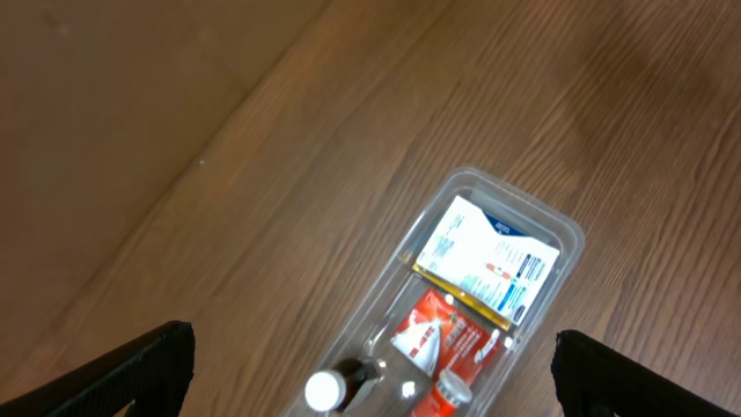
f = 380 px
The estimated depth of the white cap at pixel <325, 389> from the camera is 30 cm.
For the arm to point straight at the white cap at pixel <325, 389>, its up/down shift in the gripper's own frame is 19 cm down.
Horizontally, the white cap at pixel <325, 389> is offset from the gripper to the left.
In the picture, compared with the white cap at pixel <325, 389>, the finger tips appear higher.
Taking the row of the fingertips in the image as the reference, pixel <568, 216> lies above it.
